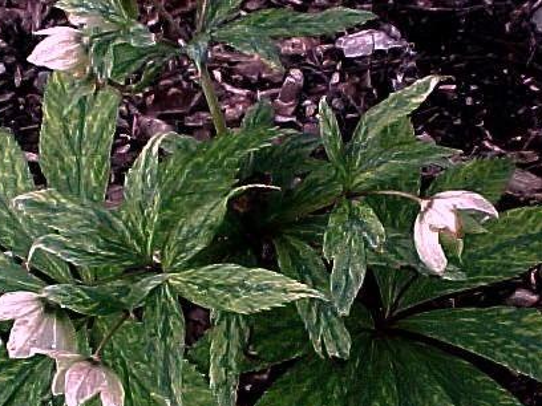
Which one is less deep in the scene, the spot at pixel (1, 97) or the white flower petal at (12, 307)?
The white flower petal at (12, 307)
From where this photo was taken, how far away is the green stem at (211, 97)? Report lengths in inches.
Approx. 30.2 inches
From the white flower petal at (12, 307), how far is the spot at pixel (87, 376)? Report lengths in inches.
Approx. 1.9 inches
Next, the distance between the green stem at (211, 97) and the spot at pixel (391, 341). Report lengths in inches.
Approx. 6.5 inches
Who is nearer to the camera, the spot at pixel (87, 376) or the spot at pixel (391, 341)?
The spot at pixel (87, 376)
